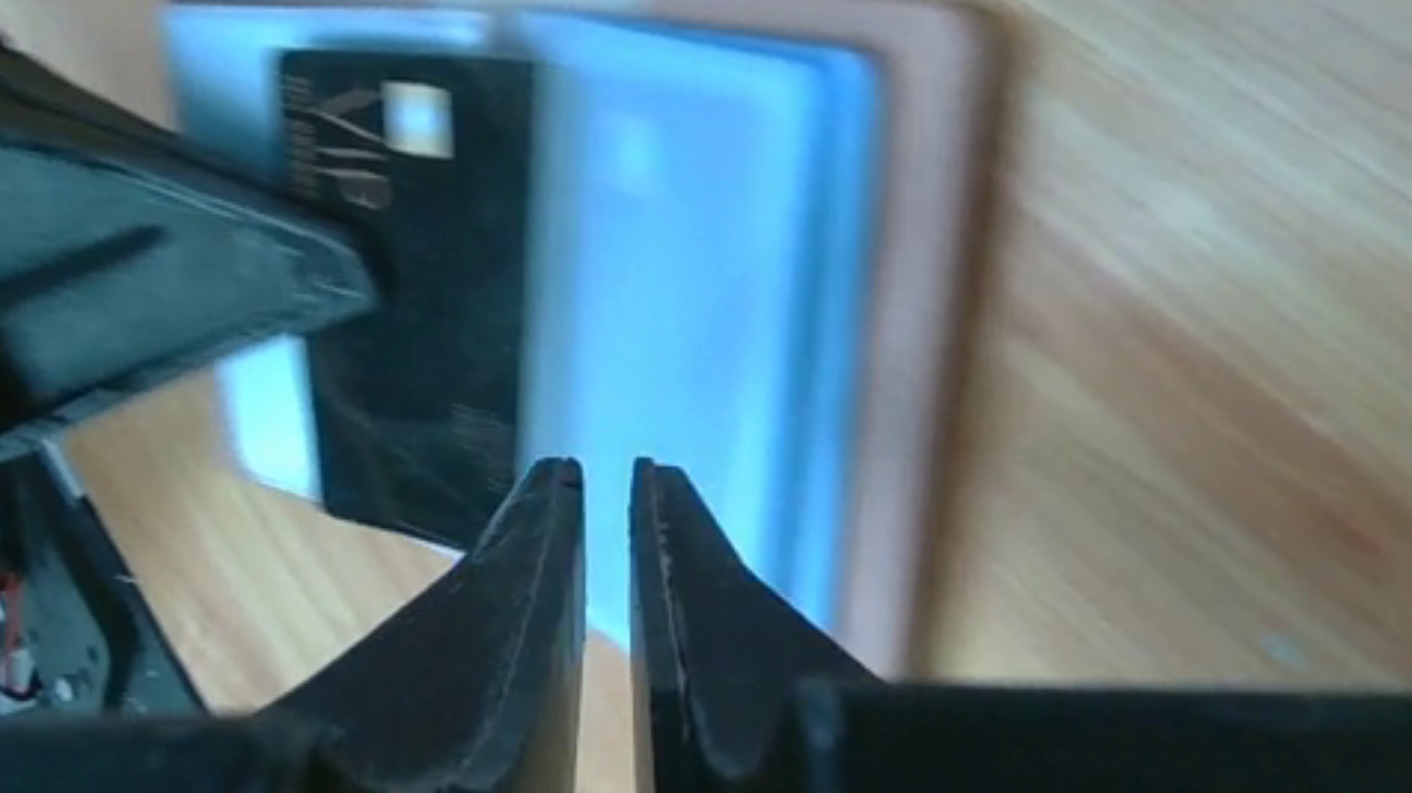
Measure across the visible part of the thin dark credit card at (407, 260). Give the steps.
Actual span ≈ 8.4 cm
Edge pixels: (407, 54), (407, 533)
Span in pixels = 533 - 54 = 479 px
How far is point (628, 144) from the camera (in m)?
0.178
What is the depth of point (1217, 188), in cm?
13.2
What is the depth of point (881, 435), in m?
0.170
